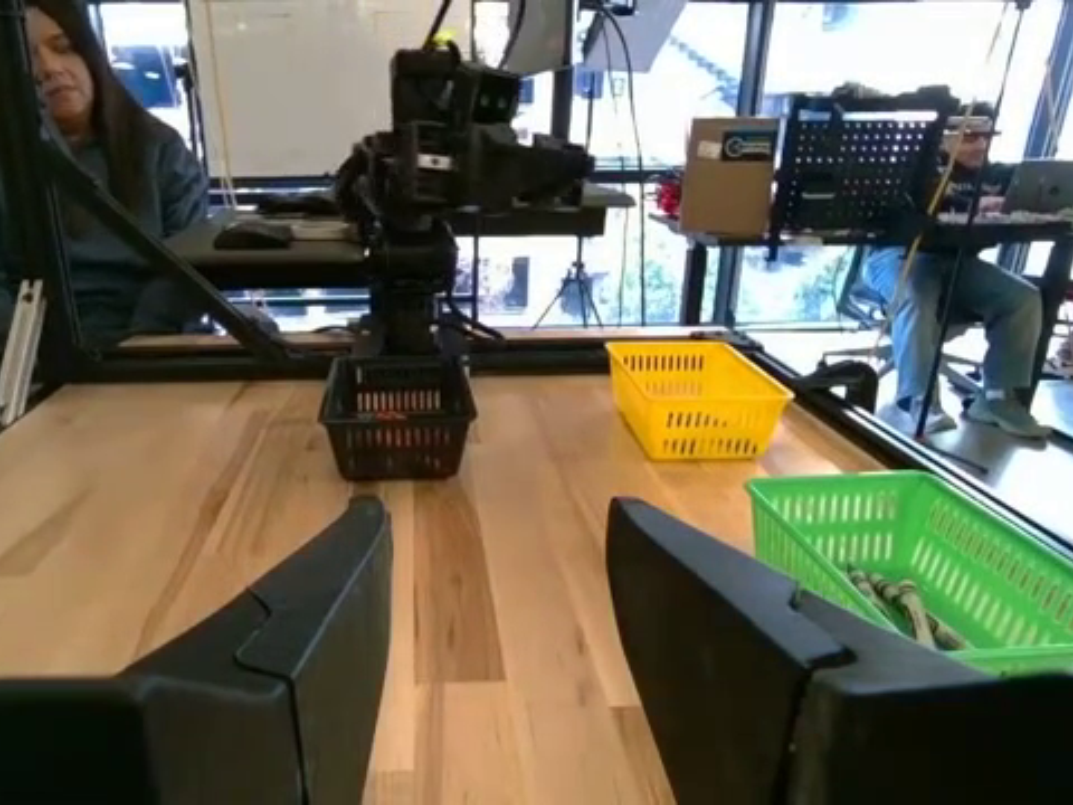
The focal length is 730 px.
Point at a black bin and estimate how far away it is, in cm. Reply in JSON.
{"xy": [416, 399], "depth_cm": 65.4}
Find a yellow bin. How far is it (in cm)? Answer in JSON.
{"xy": [680, 381], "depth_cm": 67.8}
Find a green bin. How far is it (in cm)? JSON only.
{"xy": [1042, 618], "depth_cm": 33.2}
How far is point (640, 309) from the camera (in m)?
3.359
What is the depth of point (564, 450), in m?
0.588
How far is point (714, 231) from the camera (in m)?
2.389
